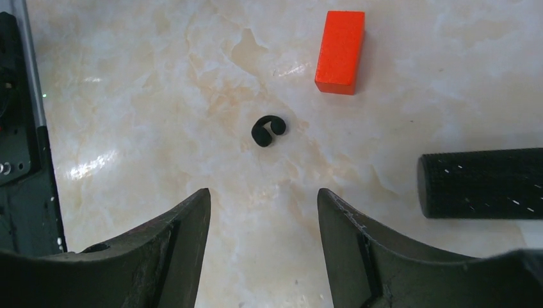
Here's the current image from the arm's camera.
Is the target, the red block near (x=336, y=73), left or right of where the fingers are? Right.
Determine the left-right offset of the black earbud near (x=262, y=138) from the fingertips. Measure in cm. 0.3 cm left.
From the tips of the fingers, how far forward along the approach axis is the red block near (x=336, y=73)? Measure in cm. 7.9 cm.
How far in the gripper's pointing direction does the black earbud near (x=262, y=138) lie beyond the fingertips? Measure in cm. 6.7 cm.
